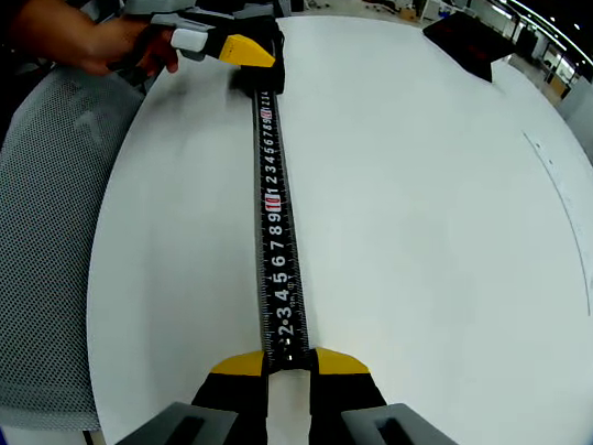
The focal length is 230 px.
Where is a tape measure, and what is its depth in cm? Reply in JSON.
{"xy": [282, 307], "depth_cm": 11.5}
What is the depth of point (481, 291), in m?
0.125
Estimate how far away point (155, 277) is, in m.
0.148
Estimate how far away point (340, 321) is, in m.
0.130
